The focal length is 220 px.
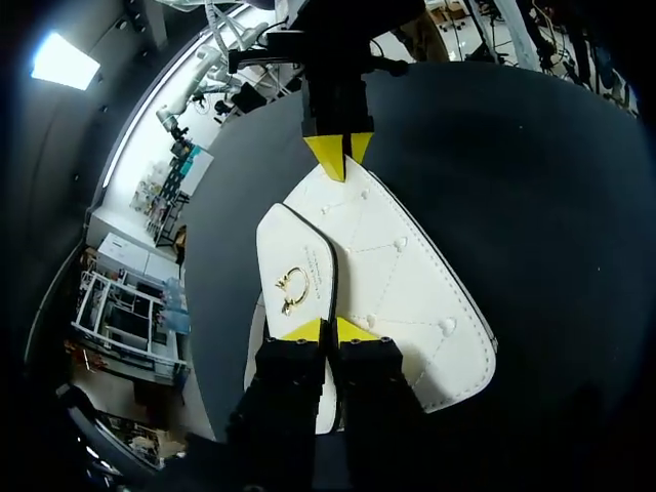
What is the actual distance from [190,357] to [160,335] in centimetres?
83.9

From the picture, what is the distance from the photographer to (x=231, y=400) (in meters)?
0.231

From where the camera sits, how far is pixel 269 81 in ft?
12.548

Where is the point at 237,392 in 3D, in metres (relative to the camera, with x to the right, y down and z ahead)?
(-0.124, 0.204, 0.229)

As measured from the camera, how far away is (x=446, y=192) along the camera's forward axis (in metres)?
0.159

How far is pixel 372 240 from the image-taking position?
5.02 inches

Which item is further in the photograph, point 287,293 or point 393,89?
point 393,89

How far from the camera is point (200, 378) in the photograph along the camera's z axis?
1.009ft

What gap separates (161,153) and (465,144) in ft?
18.846

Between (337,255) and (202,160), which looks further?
(202,160)

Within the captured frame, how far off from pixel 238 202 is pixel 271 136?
0.679 ft

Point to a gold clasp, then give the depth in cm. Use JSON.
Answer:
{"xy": [291, 287], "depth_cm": 15.2}

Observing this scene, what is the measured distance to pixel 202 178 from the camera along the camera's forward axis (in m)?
1.198

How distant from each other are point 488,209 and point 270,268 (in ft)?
0.601

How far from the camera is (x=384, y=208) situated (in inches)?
4.98

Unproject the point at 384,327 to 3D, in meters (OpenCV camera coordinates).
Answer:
(0.030, 0.043, 0.105)

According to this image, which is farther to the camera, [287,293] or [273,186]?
[273,186]

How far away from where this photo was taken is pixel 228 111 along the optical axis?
4032 mm

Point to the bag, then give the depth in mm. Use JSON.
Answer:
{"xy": [371, 241], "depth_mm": 128}
